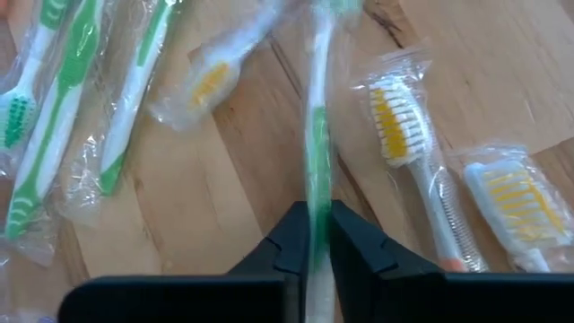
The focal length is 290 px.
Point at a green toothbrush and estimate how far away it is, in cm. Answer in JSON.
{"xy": [52, 130], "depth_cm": 11.8}
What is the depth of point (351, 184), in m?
0.091
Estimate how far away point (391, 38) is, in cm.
9.5
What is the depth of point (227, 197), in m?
0.100
